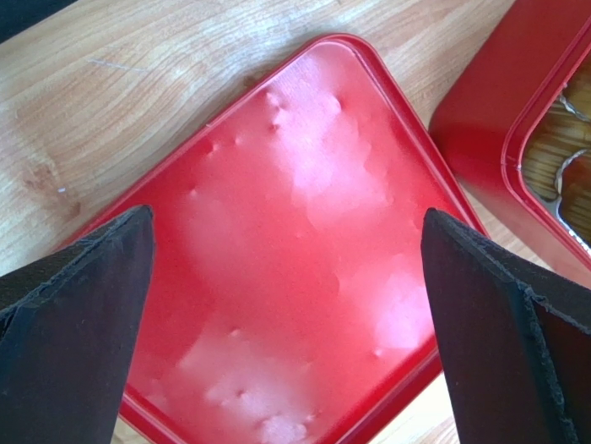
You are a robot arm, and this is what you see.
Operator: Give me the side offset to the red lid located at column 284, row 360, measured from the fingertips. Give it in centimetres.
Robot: Left 0.2 centimetres.
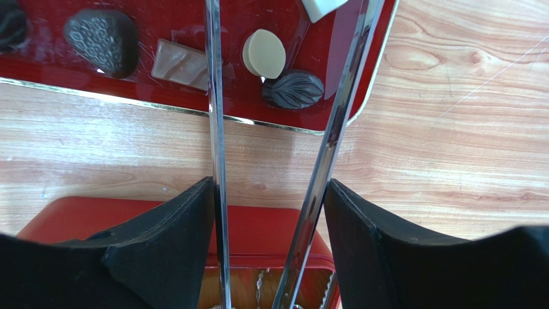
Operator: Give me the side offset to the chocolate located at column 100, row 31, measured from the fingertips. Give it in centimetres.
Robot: Left 8.0 centimetres.
